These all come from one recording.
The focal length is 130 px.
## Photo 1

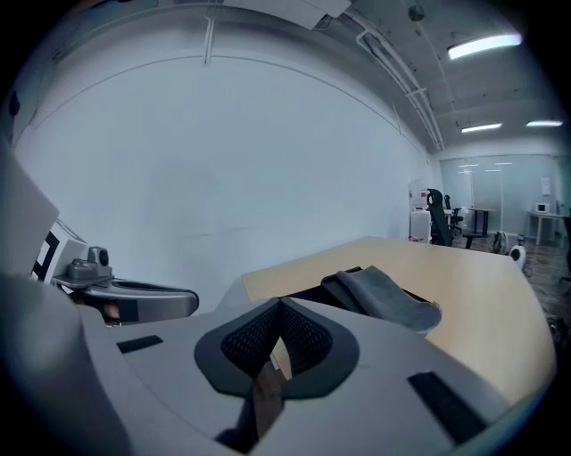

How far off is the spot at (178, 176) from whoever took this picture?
Maybe 48.3 cm.
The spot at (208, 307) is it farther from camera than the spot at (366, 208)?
no
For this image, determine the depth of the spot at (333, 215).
The depth is 86.2 cm.
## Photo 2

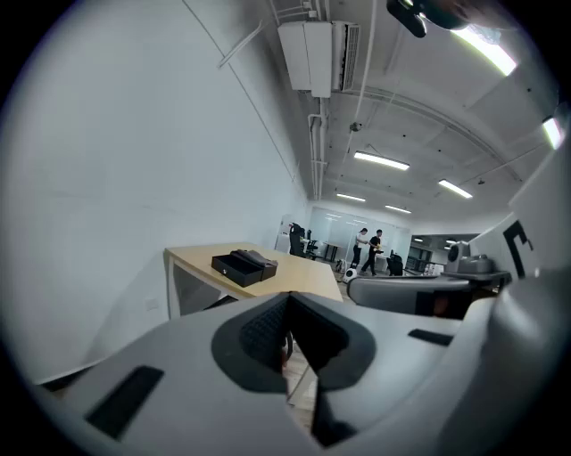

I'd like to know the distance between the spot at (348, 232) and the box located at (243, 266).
Roughly 473.2 cm in a straight line.
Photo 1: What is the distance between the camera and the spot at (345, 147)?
It's about 90.4 cm away.
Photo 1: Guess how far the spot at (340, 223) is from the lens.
Somewhere near 89.1 cm.
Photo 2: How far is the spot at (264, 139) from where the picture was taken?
That's 145.2 cm.
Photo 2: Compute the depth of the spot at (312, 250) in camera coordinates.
About 479.5 cm from the camera.
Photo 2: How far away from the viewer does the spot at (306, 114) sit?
Roughly 232.2 cm from the viewpoint.
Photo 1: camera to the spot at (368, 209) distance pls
About 104.1 cm from the camera.
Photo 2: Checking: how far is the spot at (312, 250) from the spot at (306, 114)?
roughly 409.9 cm
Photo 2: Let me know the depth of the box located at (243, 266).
67.7 cm, roughly.
